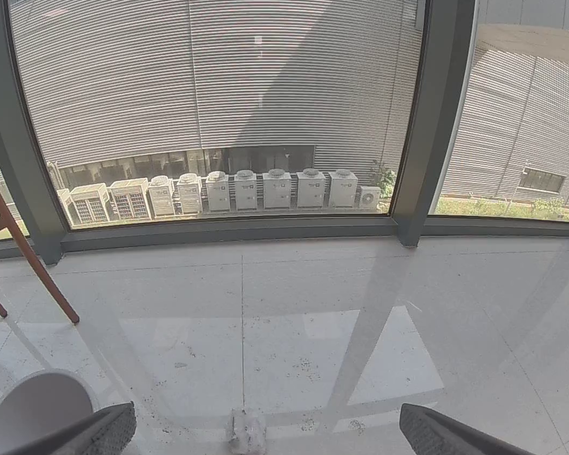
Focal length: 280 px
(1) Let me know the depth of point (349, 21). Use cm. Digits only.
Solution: 81.5
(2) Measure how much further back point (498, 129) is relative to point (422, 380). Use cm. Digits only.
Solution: 43.8
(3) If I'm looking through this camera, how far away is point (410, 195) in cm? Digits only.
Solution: 104.4
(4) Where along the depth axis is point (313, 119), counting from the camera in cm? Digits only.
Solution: 97.7
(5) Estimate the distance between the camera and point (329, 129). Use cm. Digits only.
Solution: 100.2
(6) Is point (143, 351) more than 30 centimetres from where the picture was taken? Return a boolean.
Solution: True
